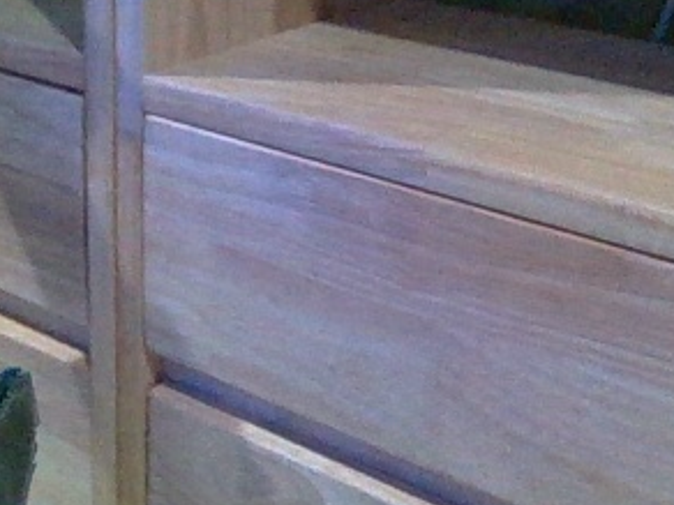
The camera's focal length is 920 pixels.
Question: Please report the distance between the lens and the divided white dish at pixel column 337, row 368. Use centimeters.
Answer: not visible

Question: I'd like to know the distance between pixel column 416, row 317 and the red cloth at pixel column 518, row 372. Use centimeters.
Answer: not in the image

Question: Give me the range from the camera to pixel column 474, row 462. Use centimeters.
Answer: 42.2

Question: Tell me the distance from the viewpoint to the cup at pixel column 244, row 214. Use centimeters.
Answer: not visible

